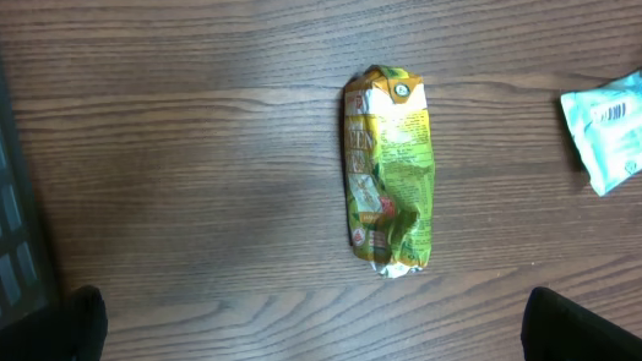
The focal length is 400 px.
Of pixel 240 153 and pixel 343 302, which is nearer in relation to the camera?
pixel 240 153

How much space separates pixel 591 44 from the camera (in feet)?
1.07

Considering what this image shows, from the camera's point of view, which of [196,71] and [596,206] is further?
[596,206]

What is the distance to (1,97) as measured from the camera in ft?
0.83

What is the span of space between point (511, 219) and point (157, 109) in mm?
295

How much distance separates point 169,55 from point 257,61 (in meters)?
0.06

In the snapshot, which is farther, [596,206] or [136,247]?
[596,206]

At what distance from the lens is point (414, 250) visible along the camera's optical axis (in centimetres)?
26.6

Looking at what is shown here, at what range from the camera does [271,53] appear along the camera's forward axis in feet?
0.94

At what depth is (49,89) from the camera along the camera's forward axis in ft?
0.87

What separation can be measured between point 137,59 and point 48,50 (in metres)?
0.06

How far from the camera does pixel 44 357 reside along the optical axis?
0.245 ft

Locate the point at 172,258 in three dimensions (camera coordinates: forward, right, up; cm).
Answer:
(29.8, -11.3, -5.9)

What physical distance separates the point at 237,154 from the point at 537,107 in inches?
9.62

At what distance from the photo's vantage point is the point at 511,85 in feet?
1.05

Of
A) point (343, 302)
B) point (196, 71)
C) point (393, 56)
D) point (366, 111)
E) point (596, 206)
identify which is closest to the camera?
point (366, 111)

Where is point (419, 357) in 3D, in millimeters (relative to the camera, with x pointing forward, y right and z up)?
(345, 84, -151)

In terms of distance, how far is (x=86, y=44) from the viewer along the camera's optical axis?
265 mm

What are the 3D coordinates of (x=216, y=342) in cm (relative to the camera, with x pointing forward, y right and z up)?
(31.4, -8.3, -12.7)

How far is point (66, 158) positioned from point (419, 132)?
0.805 ft

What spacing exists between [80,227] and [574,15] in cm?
41.6

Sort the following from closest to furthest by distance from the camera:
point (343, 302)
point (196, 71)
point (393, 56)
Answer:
1. point (196, 71)
2. point (393, 56)
3. point (343, 302)

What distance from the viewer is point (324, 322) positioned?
32.6 centimetres
